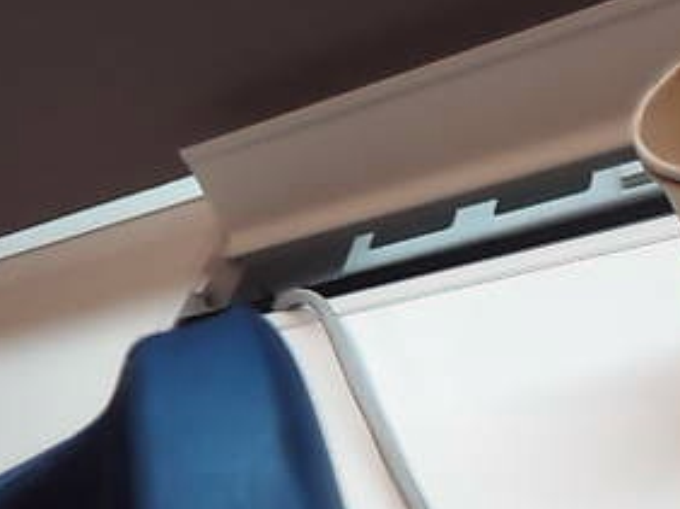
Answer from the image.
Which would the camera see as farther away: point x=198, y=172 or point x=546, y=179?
point x=198, y=172
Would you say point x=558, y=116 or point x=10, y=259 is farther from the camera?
point x=10, y=259
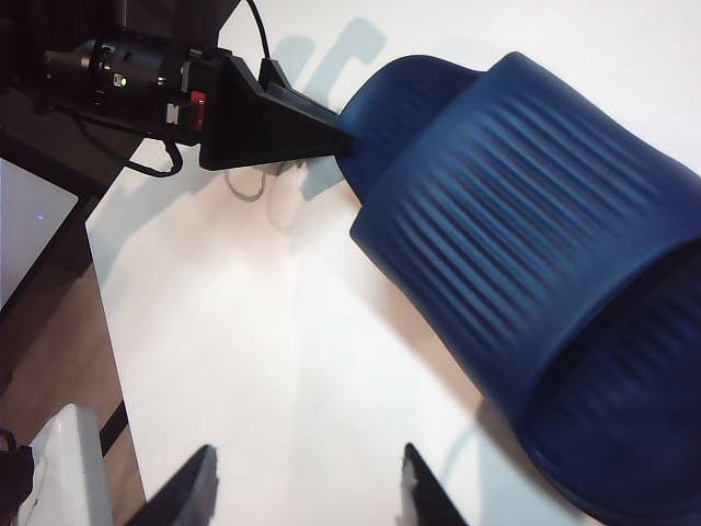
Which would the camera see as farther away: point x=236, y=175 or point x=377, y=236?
point x=236, y=175
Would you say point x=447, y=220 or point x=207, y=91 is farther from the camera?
point x=207, y=91
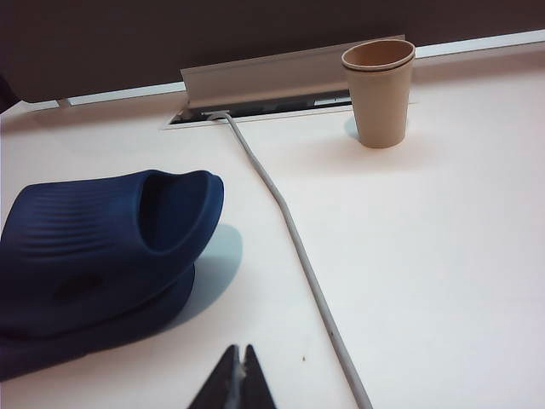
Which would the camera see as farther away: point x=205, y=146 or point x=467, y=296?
point x=205, y=146
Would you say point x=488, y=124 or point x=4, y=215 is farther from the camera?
point x=4, y=215
